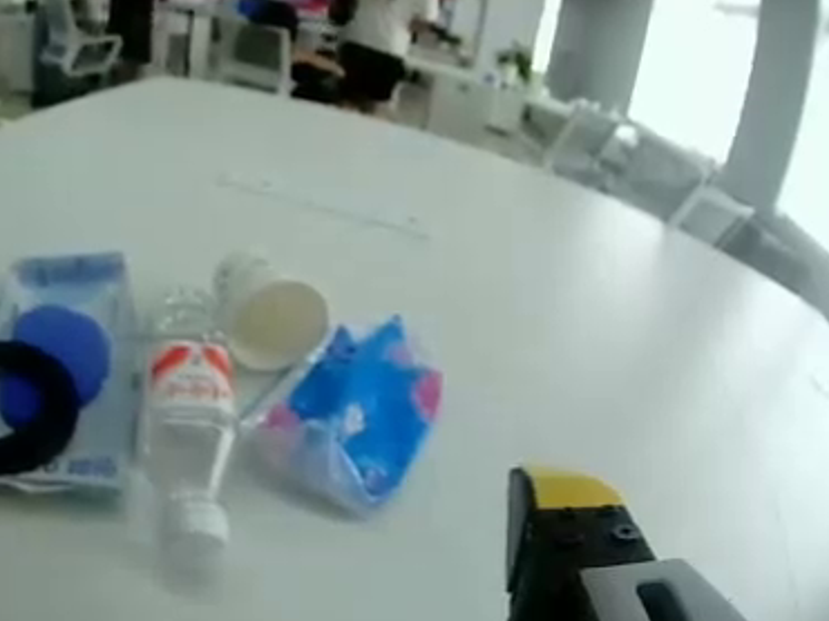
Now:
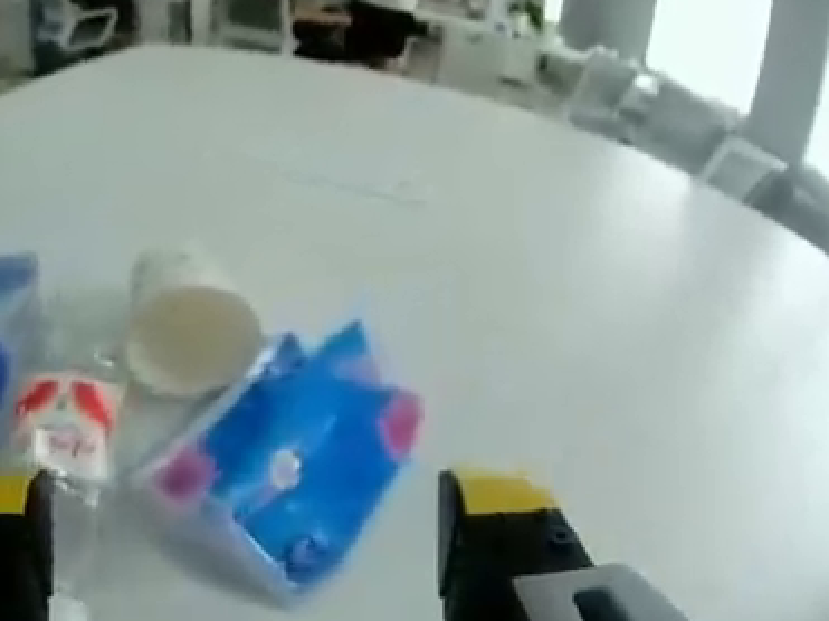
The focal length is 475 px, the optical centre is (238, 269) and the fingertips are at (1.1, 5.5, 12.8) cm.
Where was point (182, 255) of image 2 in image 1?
[260, 260]
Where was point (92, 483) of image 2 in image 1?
[229, 419]
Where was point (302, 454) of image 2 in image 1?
[364, 410]
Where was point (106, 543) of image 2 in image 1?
[229, 469]
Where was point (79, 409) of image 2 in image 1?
[211, 366]
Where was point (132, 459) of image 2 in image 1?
[240, 410]
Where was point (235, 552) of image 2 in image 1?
[328, 477]
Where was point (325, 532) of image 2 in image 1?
[384, 466]
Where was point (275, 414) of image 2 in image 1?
[342, 382]
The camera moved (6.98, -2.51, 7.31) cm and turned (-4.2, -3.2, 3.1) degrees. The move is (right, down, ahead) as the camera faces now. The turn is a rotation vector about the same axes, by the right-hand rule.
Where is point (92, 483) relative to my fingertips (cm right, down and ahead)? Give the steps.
In image 1: (229, 419)
Lens distortion: too large to triangulate
Depth ~ 16.8 cm
Right of the camera ~ -5.8 cm
Down from the camera ~ 8.5 cm
From the fingertips = (right, down, depth) - fingertips = (-5.8, 8.5, 16.8) - (1.1, 5.5, 12.8) = (-6.9, 3.0, 4.0) cm
Is that point where the fingertips would close? no
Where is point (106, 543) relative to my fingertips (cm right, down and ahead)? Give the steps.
In image 1: (229, 469)
Lens distortion: too large to triangulate
Depth ~ 18.8 cm
Right of the camera ~ -6.1 cm
Down from the camera ~ 12.8 cm
From the fingertips = (right, down, depth) - fingertips = (-6.1, 12.8, 18.8) - (1.1, 5.5, 12.8) = (-7.2, 7.3, 6.0) cm
Is that point where the fingertips would close? no
